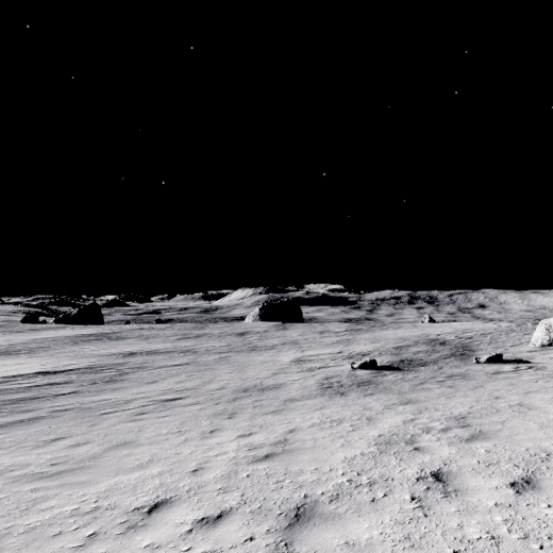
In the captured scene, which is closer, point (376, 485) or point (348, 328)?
point (376, 485)

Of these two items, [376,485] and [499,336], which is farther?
[499,336]

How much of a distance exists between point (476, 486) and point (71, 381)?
65.1ft

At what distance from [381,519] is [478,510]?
1.12m

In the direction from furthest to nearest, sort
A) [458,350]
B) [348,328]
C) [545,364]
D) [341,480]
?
[348,328] > [458,350] > [545,364] > [341,480]

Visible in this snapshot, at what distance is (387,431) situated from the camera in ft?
25.2

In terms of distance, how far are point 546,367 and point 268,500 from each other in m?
16.9

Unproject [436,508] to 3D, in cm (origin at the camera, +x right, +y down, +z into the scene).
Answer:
(194, 282, 406)

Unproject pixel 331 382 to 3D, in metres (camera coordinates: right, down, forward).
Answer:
(2.55, 4.94, 15.62)

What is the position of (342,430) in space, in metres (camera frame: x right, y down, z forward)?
(1.60, 3.70, 8.08)

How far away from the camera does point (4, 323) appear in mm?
75001

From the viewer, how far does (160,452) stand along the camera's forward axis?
7.67m

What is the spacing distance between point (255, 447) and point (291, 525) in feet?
11.4

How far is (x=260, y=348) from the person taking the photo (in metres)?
31.7

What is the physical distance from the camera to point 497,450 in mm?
5775

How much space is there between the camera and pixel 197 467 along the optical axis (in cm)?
653

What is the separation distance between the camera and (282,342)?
117 ft

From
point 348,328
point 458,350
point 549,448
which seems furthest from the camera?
point 348,328

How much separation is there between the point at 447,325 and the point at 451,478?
4553cm

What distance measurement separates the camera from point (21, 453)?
823 centimetres

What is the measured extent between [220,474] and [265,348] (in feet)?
84.6

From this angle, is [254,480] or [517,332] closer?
[254,480]

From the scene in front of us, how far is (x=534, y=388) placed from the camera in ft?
36.7
